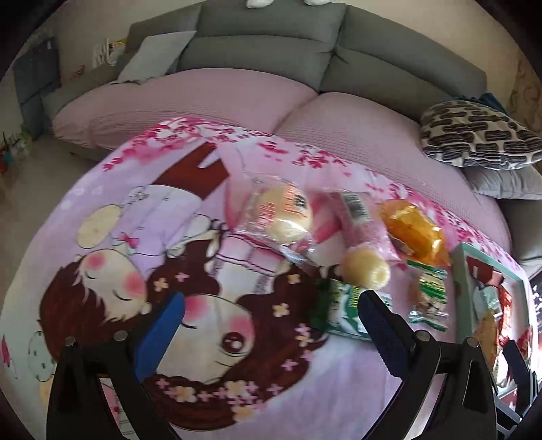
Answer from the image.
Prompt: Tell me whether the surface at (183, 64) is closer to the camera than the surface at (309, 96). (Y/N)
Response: N

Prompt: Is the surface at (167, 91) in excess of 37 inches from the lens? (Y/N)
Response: N

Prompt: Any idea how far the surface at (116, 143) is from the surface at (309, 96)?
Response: 27.6 inches

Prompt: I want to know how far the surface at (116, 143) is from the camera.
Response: 20.3 inches

